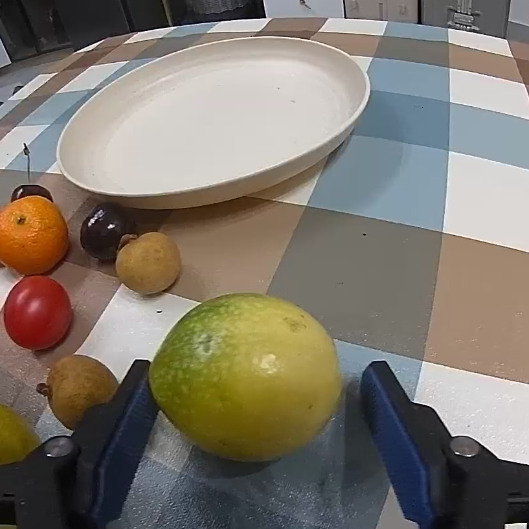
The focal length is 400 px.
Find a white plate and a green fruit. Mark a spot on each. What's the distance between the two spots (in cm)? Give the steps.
White plate: at (210, 123), depth ≈ 31.4 cm
Green fruit: at (247, 377), depth ≈ 11.2 cm
Difference across the image ≈ 15.9 cm
Depth difference = 31.4 - 11.2 = 20.2 cm
Straight-line distance = √(difference across the image² + depth difference²) = √(15.9² + 20.2²) = 25.7 cm
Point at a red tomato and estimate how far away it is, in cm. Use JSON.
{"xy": [38, 310], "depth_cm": 18.2}
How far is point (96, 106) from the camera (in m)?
0.321
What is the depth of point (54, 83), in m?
0.508
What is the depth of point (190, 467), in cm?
15.1
